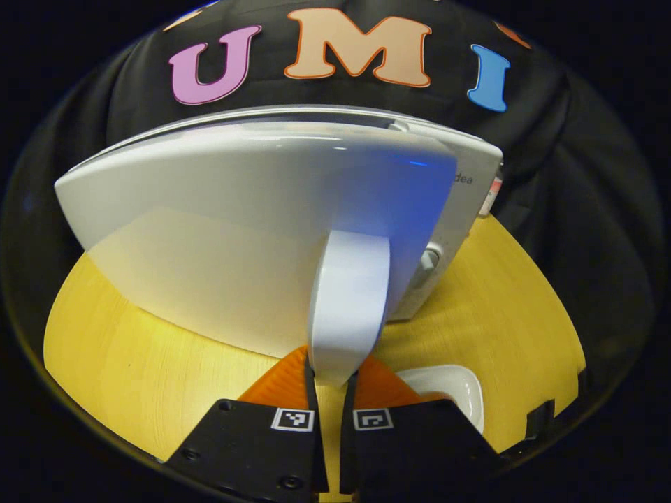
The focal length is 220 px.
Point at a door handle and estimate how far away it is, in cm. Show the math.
Location: (350, 307)
Opposite edges: (310, 304), (384, 314)
Span in pixels = √((384 - 310)² + (314 - 304)²) = 75 px
True span ≈ 2.7 cm
Distance = focal length · true span / span in pixels = 220 · 2.7 / 75 = 7.9 cm
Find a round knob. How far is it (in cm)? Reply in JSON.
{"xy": [430, 260], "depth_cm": 15.8}
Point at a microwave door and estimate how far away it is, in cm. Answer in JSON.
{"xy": [249, 209], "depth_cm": 9.1}
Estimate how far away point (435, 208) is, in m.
0.081
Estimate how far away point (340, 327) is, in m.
0.075
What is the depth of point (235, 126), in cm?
7.7
